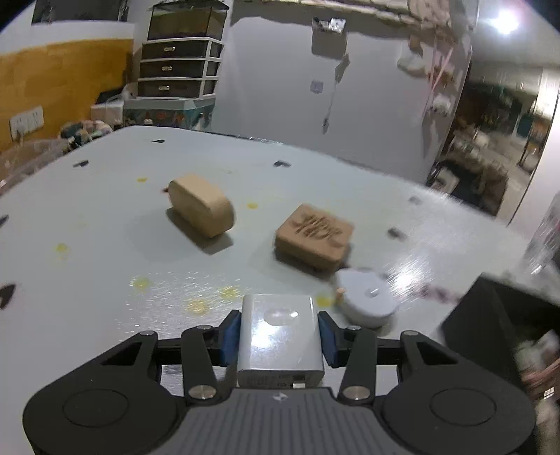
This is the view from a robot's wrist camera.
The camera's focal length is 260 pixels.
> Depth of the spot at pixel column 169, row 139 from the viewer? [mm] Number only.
460
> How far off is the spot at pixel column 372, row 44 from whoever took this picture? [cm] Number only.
81.0
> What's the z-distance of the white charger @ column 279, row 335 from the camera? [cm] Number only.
12.3
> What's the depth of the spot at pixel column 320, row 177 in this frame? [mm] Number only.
416
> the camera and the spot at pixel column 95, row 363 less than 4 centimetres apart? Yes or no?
No.
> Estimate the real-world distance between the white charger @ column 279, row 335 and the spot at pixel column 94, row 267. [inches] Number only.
6.8
